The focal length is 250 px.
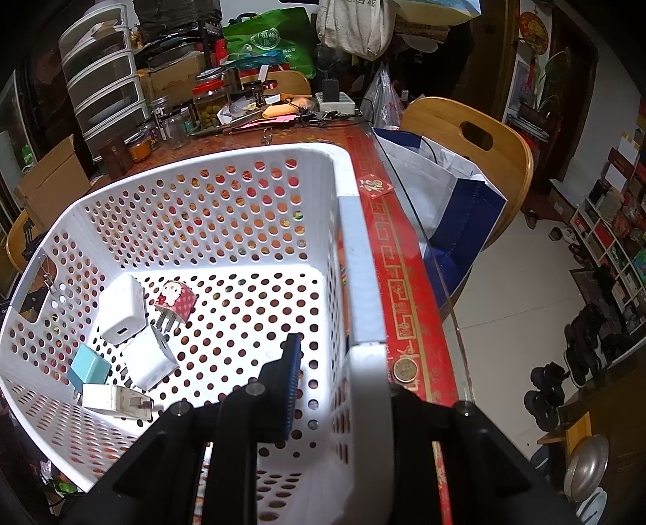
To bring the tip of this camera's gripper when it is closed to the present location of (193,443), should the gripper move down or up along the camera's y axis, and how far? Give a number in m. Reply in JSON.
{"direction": "down", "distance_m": 0.019}

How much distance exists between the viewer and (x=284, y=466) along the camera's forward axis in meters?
0.135

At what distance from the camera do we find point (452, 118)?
1.472ft

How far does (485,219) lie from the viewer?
1.302ft

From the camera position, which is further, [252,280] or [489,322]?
[489,322]

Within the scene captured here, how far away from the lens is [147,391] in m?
0.160

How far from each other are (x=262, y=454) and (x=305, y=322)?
0.113 meters

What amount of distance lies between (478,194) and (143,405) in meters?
0.576

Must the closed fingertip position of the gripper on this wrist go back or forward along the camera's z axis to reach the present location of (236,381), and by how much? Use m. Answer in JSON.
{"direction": "forward", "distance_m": 0.044}

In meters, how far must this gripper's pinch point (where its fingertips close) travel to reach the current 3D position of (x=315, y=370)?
0.059

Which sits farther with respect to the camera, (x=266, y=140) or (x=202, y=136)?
(x=202, y=136)

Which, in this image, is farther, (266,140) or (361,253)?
(266,140)

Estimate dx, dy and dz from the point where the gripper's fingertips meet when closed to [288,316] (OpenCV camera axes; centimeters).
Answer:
(-2.8, -0.4, 7.7)

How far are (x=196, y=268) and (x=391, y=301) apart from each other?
201 mm

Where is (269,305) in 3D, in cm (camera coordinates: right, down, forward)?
(-4.4, 2.4, 21.4)

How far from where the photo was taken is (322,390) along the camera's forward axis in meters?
0.168

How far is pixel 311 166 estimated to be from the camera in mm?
160

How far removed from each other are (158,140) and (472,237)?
2.884 feet

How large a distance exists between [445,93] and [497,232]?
0.757m

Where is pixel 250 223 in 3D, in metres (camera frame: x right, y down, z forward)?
(-0.059, -0.047, 0.203)

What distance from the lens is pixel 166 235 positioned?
210mm

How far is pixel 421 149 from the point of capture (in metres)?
0.535

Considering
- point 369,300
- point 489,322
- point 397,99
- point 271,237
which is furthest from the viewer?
point 489,322

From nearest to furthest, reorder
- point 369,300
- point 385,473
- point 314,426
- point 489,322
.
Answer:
point 385,473, point 369,300, point 314,426, point 489,322

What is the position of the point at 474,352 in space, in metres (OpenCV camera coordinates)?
(0.710, 0.342, 0.944)

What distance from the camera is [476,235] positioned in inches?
17.03

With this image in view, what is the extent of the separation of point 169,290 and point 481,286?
4.580ft
